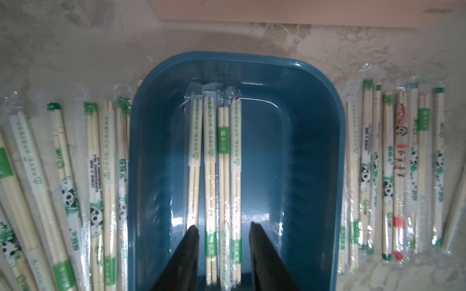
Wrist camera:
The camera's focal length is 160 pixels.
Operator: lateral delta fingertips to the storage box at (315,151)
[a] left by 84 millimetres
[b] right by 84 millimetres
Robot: [b] right by 84 millimetres
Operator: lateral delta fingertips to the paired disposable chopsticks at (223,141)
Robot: Left by 3 millimetres.
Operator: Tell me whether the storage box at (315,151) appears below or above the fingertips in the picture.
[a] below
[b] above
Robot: [b] above
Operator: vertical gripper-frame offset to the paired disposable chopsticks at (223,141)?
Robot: Up by 12 millimetres.
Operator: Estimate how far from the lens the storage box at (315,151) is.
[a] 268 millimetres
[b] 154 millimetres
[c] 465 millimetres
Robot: [b] 154 millimetres
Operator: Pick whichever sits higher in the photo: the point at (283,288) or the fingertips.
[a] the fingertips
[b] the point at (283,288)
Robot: [a] the fingertips
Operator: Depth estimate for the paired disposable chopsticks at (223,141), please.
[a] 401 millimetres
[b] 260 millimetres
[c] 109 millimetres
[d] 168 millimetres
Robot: [d] 168 millimetres
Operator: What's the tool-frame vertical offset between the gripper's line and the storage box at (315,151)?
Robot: Up by 10 millimetres.
